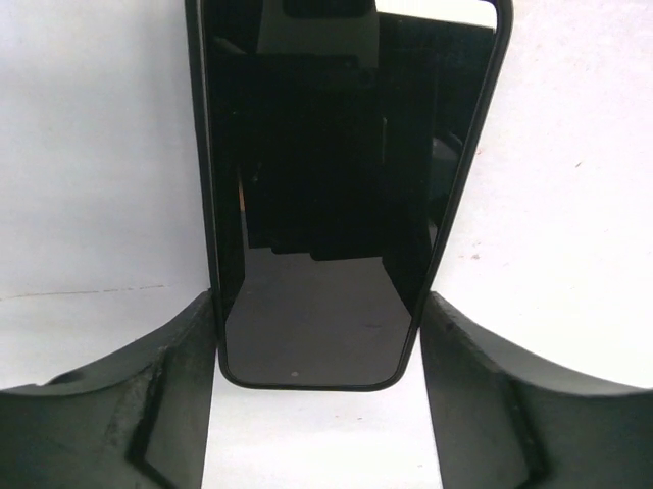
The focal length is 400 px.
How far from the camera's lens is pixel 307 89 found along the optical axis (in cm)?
9.5

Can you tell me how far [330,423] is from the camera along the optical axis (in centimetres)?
19.8

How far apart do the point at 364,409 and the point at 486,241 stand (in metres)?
0.104

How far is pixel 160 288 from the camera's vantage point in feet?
0.466

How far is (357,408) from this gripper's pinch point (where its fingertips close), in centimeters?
7.5

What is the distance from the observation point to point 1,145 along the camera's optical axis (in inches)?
4.31

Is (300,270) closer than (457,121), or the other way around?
(457,121)

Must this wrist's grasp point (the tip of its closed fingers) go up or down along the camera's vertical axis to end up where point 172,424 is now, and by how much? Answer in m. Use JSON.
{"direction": "down", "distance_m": 0.020}

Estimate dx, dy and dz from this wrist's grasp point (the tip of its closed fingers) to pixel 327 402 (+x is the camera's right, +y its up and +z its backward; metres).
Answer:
(0.000, -0.056, -0.039)

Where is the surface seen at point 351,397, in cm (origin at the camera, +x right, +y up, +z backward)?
(1.0, -7.0, -18.6)

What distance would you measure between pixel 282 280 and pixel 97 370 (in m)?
0.061

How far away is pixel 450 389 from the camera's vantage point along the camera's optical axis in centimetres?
9.8

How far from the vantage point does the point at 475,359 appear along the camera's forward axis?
0.081 meters

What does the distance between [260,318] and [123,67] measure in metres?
0.084

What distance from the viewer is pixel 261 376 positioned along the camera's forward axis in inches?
6.21

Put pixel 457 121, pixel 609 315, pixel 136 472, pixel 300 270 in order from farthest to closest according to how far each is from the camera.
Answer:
pixel 609 315
pixel 300 270
pixel 457 121
pixel 136 472

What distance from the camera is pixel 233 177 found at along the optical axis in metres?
0.107

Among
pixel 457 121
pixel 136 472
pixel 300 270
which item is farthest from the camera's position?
pixel 300 270

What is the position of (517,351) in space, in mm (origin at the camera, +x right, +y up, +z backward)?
(41, -23, -87)

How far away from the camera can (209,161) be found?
105 mm

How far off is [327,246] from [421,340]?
4.4cm

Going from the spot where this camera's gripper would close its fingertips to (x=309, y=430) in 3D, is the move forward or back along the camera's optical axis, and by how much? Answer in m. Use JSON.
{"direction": "forward", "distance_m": 0.052}

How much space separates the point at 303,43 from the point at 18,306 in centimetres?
13.8

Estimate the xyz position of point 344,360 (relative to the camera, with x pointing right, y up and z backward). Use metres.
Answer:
(0.006, -0.043, -0.154)

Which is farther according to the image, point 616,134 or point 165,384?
point 616,134

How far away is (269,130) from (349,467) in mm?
201

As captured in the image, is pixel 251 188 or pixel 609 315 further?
pixel 609 315
